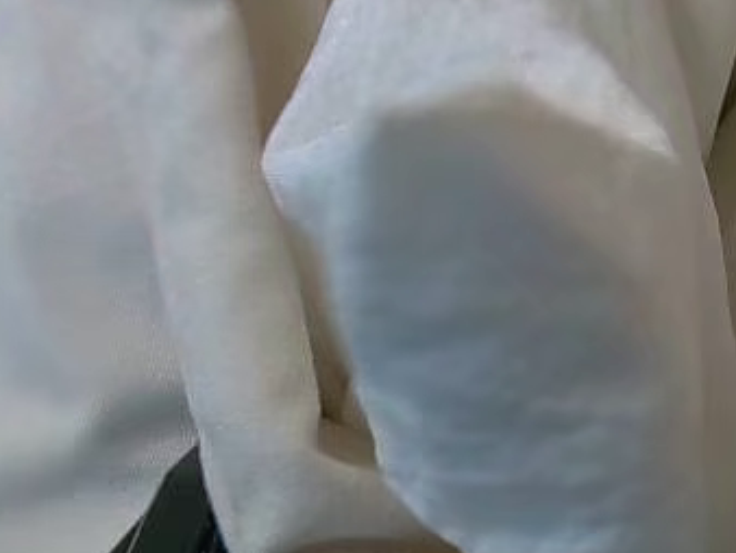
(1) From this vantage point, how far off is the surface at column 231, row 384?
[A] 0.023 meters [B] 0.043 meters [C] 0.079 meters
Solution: C
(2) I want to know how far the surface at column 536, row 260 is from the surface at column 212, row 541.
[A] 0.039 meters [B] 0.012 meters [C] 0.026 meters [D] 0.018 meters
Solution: A
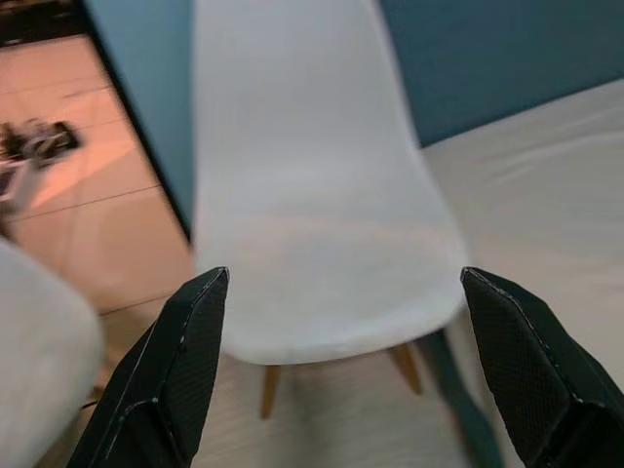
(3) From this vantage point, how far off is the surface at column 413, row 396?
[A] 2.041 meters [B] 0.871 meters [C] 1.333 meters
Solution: B
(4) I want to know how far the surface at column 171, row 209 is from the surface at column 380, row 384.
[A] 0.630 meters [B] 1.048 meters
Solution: A
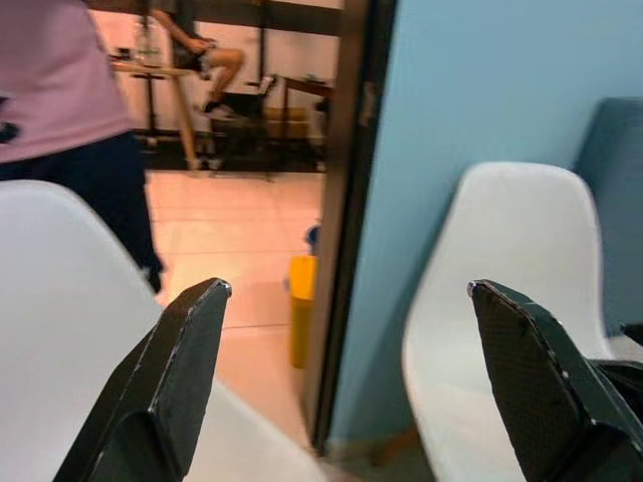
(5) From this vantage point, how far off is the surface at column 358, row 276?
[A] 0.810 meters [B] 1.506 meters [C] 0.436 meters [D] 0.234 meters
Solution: A
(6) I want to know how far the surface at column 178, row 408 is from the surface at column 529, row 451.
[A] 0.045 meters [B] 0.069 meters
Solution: B
